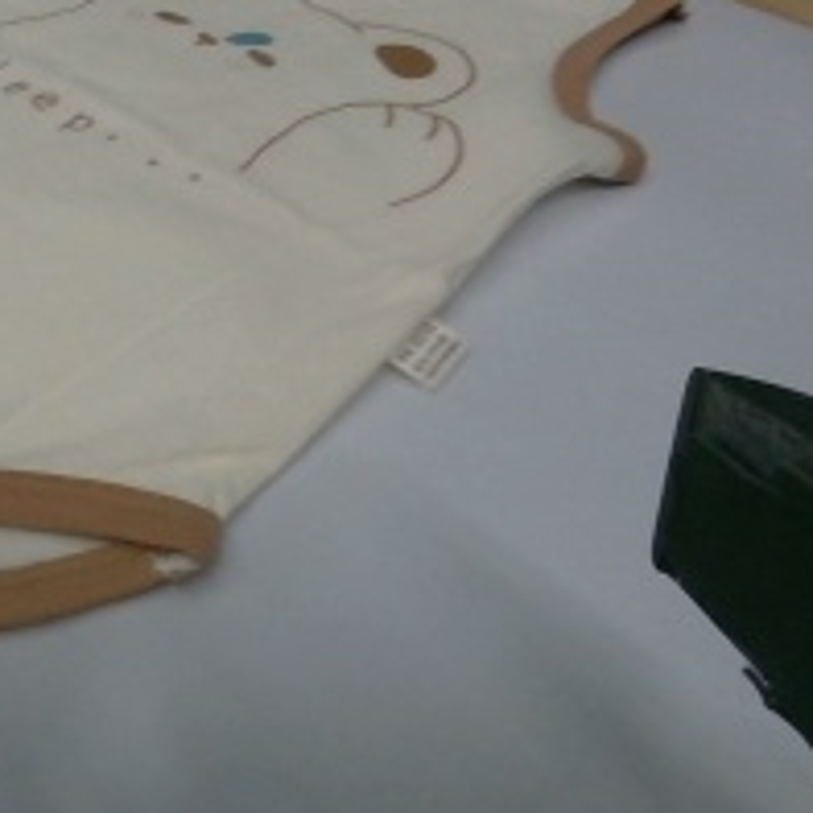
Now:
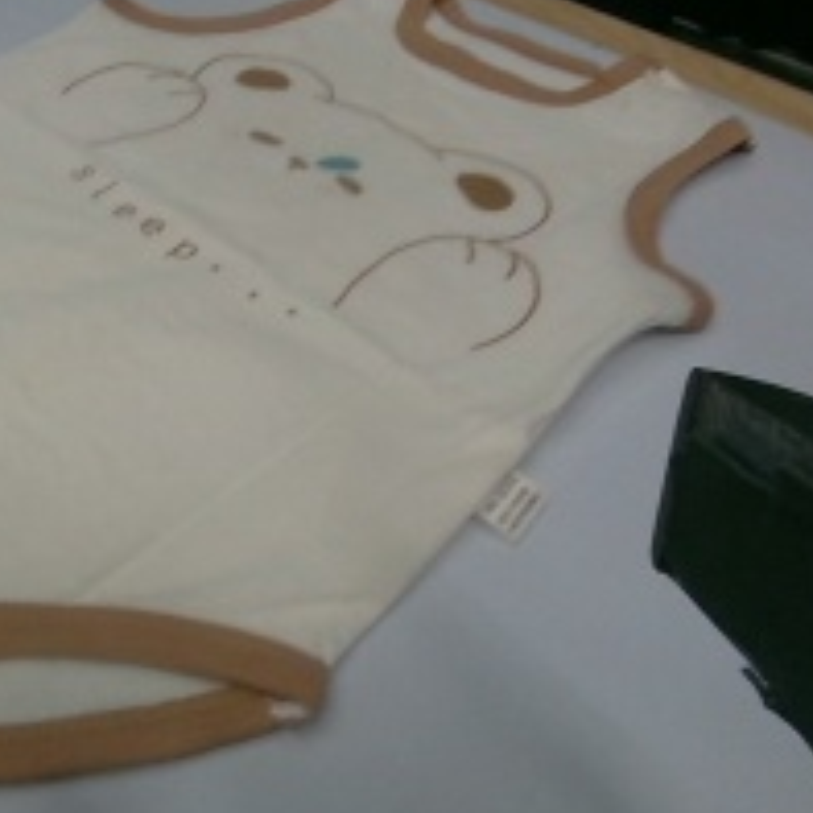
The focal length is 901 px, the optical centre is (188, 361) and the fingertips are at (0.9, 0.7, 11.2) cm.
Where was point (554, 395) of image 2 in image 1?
[475, 244]
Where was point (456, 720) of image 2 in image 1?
[365, 568]
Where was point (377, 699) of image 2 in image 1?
[277, 549]
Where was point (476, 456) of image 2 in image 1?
[390, 305]
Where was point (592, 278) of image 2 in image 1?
[518, 136]
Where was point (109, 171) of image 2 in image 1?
[1, 52]
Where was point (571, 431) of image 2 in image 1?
[494, 279]
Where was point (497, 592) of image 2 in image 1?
[413, 440]
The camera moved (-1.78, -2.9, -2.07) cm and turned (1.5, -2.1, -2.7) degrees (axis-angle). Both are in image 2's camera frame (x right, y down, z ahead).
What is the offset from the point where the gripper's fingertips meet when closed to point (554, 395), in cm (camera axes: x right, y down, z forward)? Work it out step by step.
Same point in image 1: (475, 244)
Lens distortion: small
Without the rotation = (475, 244) rotated by (-1.5, 2.1, 2.7) degrees = (516, 281)
Parallax in y = 281 − 395 = -114 px
Pixels from centre = 281 − 361 = -80 px
Depth = (focal length × move down − pixels from centre × move ahead) ÷ parallax = (901 × (-2.9) − (-80) × (-2.07)) ÷ (-114) = (-2612.9 − 165.6) ÷ (-114) = -2778.5 ÷ (-114) = 24.4 cm
Right of the camera = (x − centre x) × depth ÷ focal length = (554 − 188) × 24.4 ÷ 901 = 9.9 cm
Down from the camera = (y − centre y) × depth ÷ focal length = (395 − 361) × 24.4 ÷ 901 = 0.9 cm
Offset = (right, down, depth) − fingertips = (9.9, 0.9, 24.4) − (0.9, 0.7, 11.2) = (9.0, 0.2, 13.2) cm
Is that point where the fingertips would close? no
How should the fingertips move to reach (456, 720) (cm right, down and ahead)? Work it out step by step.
Same point in image 1: (365, 568)
Lens distortion: small
Without the rotation = (365, 568) rotated by (-1.5, 2.1, 2.7) degrees = (390, 604)
Parallax in y = 604 − 720 = -116 px
Pixels from centre = 604 − 361 = 243 px
Depth = (focal length × move down − pixels from centre × move ahead) ÷ parallax = (901 × (-2.9) − 243 × (-2.07)) ÷ (-116) = (-2612.9 − (-503.01)) ÷ (-116) = -2109.89 ÷ (-116) = 18.2 cm
Right of the camera = (x − centre x) × depth ÷ focal length = (456 − 188) × 18.2 ÷ 901 = 5.4 cm
Down from the camera = (y − centre y) × depth ÷ focal length = (720 − 361) × 18.2 ÷ 901 = 7.3 cm
Offset = (right, down, depth) − fingertips = (5.4, 7.3, 18.2) − (0.9, 0.7, 11.2) = (4.5, 6.6, 7.0) cm
Is that point where the fingertips would close? no
